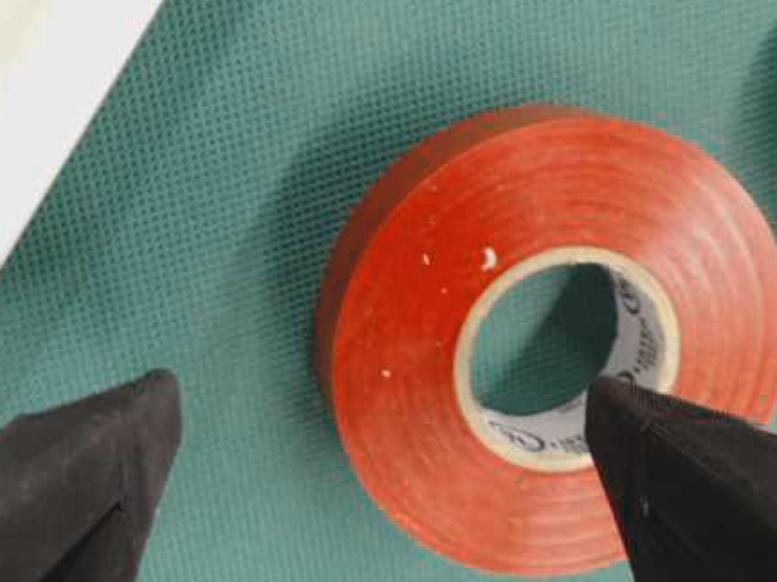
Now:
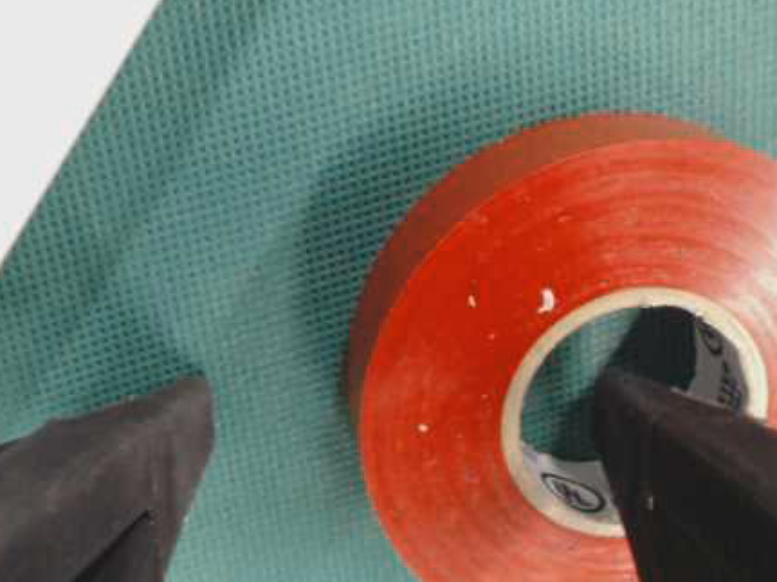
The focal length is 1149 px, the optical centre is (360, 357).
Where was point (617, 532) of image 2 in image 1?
[557, 468]
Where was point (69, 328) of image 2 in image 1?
[71, 301]
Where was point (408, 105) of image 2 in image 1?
[365, 98]
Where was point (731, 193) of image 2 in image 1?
[641, 165]
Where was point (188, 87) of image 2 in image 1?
[177, 83]
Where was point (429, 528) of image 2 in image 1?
[395, 467]
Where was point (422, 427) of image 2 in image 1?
[385, 373]
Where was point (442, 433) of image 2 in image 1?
[402, 378]
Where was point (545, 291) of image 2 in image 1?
[487, 249]
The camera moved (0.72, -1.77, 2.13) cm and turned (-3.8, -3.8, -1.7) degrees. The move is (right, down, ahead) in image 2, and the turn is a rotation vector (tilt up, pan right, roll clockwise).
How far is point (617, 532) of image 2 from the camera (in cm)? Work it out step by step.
Same point in image 1: (557, 468)
Lens distortion: small
With the camera's turn undone = (557, 468) rotated by (3.8, 3.8, 1.7) degrees = (633, 399)
Disparity in y = 399 - 532 = -133 px
Pixels from centre = 399 - 357 = 42 px
Depth = (focal length × move down - pixels from centre × move ahead) / disparity = (1149 × (-1.77) - 42 × 2.13) / (-133) = (-2033.73 - 89.46) / (-133) = -2123.19 / (-133) = 16.0 cm
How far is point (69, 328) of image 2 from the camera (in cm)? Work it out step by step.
Same point in image 1: (71, 301)
Lens distortion: small
With the camera's turn undone = (71, 301) rotated by (3.8, 3.8, 1.7) degrees = (152, 218)
Disparity in y = 218 - 328 = -110 px
Pixels from centre = 218 - 357 = -139 px
Depth = (focal length × move down - pixels from centre × move ahead) / disparity = (1149 × (-1.77) - (-139) × 2.13) / (-110) = (-2033.73 - (-296.07)) / (-110) = -1737.66 / (-110) = 15.8 cm
